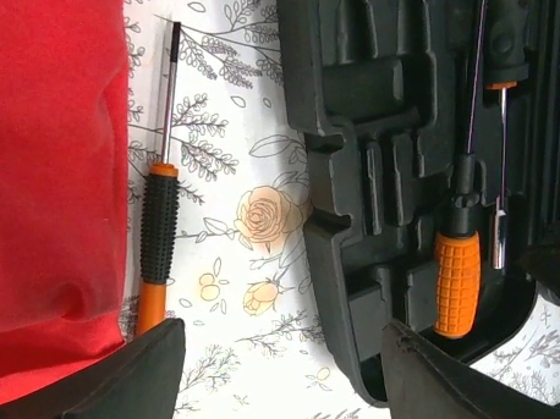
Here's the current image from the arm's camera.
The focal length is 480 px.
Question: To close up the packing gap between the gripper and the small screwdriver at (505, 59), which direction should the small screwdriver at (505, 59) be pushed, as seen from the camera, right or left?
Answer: Left

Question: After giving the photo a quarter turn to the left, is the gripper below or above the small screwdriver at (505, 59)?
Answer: Below

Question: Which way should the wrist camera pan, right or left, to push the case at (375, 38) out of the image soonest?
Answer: Left

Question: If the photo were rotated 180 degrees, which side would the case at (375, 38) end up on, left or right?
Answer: Left

